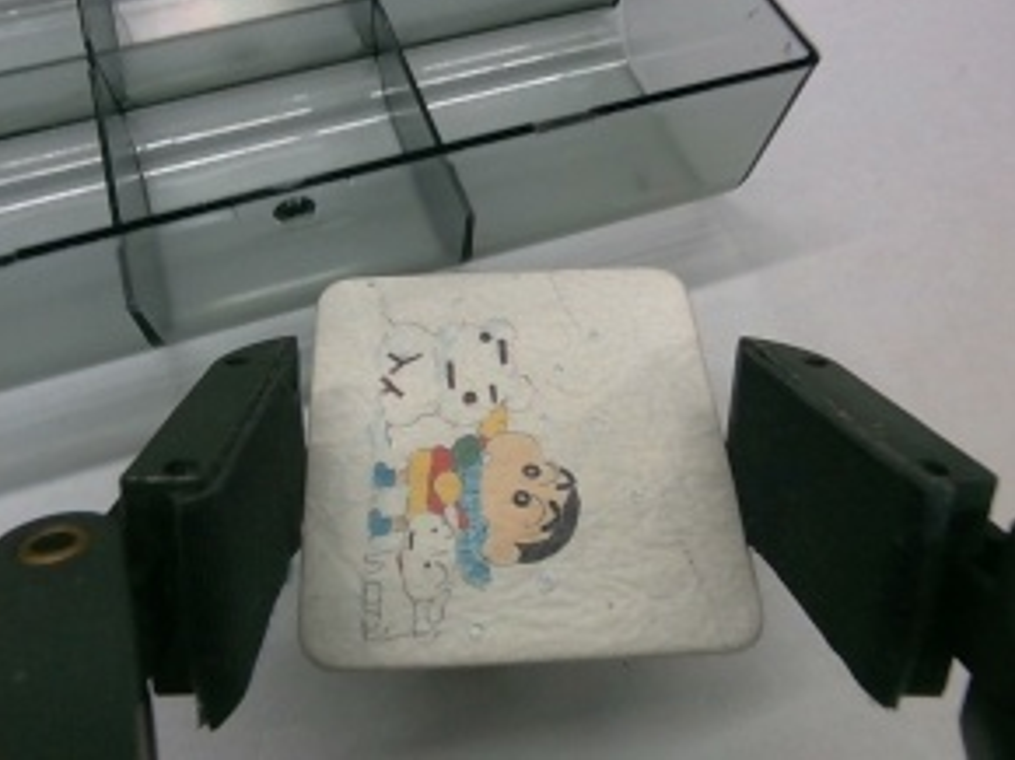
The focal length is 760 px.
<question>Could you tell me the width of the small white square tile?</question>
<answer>4.9 centimetres</answer>
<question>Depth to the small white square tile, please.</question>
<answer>8.6 centimetres</answer>
